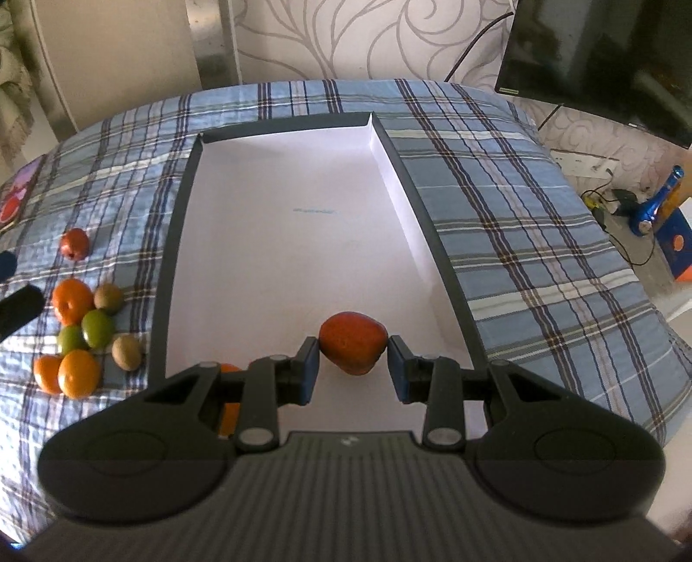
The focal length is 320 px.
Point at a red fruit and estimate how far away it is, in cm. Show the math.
Position in the image: (351, 340)
Endpoints: (324, 322), (378, 358)
Size in pixels = √((378 - 324)² + (358 - 322)²) = 65 px
Actual size ≈ 2.8 cm
Depth = focal length × actual size / size in pixels = 320 × 2.8 / 65 = 13.8 cm
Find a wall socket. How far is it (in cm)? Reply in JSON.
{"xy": [580, 164], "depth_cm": 73.2}
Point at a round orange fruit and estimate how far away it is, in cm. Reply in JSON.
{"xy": [87, 373], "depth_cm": 15.5}
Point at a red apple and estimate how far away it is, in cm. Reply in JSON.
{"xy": [75, 241], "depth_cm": 21.4}
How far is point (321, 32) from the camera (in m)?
0.431
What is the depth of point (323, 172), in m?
0.285
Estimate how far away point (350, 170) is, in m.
0.288
